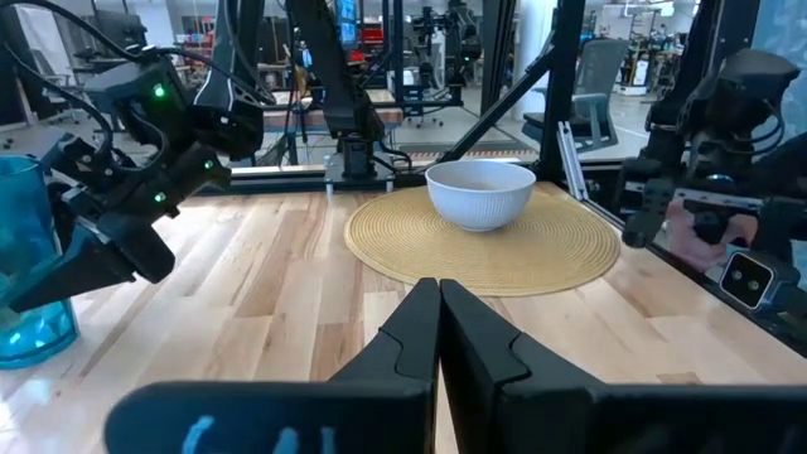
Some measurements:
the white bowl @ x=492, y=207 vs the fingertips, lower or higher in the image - Higher
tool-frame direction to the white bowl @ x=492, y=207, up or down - Down
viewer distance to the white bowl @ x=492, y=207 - 52.6 cm
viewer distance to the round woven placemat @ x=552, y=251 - 52.1 cm
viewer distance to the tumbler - 34.9 cm
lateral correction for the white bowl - Right
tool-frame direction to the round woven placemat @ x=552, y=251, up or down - Down
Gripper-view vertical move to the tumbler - Down
